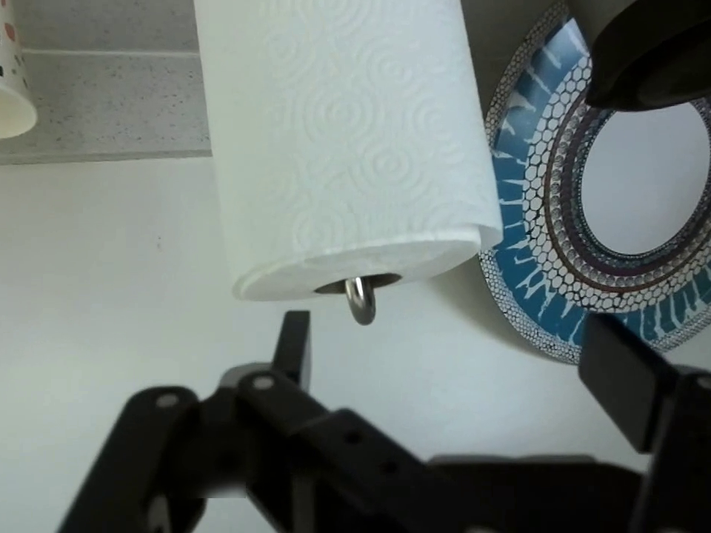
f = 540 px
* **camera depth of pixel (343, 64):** 0.197m
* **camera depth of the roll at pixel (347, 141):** 0.198m
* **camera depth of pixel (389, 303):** 0.546m
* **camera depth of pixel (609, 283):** 0.593m
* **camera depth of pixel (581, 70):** 0.512m
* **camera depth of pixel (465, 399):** 0.568m
